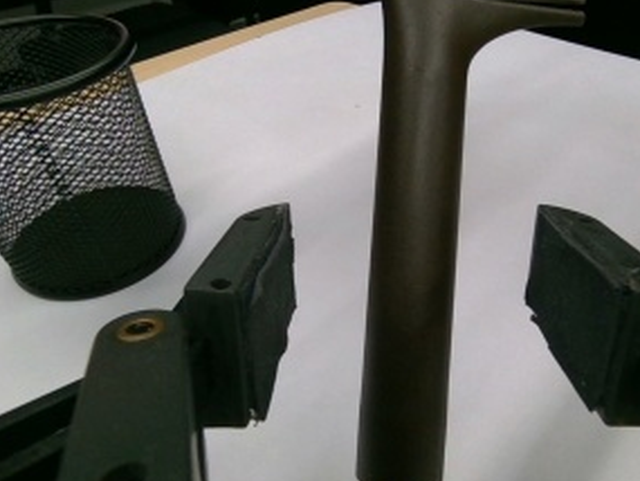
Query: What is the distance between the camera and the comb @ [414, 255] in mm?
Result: Approximately 95 mm.
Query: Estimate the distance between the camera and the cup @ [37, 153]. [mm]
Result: The camera is 191 mm from the cup @ [37, 153].
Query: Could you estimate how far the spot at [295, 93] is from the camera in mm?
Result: Somewhere near 382 mm.
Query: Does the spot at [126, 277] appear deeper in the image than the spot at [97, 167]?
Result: yes
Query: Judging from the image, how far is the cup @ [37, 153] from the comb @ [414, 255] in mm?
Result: Just about 158 mm.
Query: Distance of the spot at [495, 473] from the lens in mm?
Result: Looks like 159 mm.
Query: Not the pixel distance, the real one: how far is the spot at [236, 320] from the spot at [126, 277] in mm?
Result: They're about 183 mm apart.
